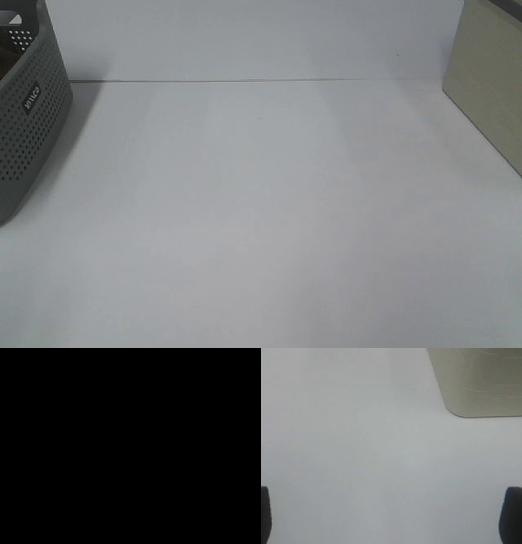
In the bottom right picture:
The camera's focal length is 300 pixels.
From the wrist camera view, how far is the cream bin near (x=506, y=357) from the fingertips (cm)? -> Distance is 31.7 cm.
